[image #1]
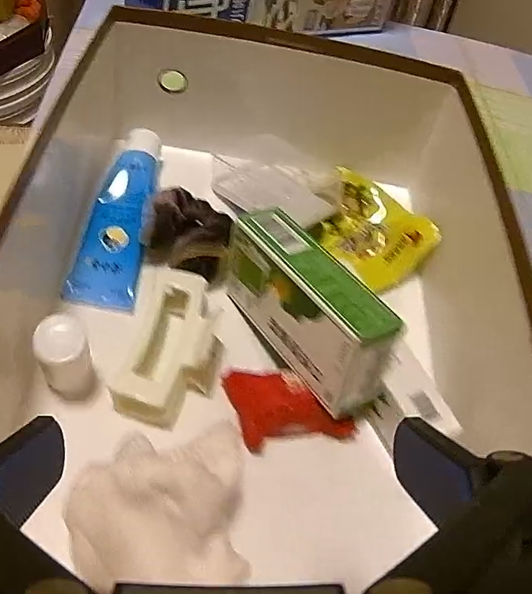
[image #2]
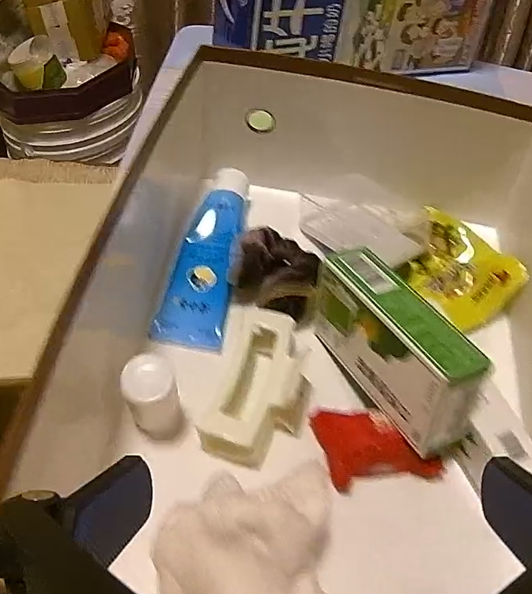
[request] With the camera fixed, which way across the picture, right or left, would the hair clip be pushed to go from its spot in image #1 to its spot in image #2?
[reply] right
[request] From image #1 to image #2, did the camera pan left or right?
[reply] left
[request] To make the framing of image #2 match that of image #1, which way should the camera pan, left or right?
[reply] right
